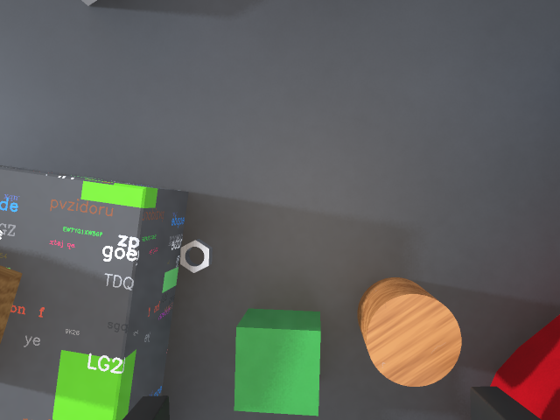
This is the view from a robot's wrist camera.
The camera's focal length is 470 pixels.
**Question:** How much is the distance from the block seen at [277, 361] to the cylinder seen at [408, 332]? No need to be exact.
**Answer:** 5 cm

**Question:** Tell me how far it is between pixel [4, 401] and the nut seen at [187, 260]. No need to be exact.
**Answer:** 8 cm

**Question:** What's the camera's distance to pixel [311, 19]? No need to be exact.
**Answer:** 21 cm

**Question:** The cylinder seen at [408, 332] is how far from the camera? No need to be exact.
**Answer:** 17 cm

**Question:** Depth reading at pixel [270, 88]? No need to be exact.
**Answer:** 21 cm

**Question:** For the nut seen at [187, 260] and the block seen at [277, 361], whose distance to the camera is larger?
**Answer:** the nut

**Question:** How much distance separates the camera from pixel [44, 95]? No need to be exact.
**Answer:** 22 cm

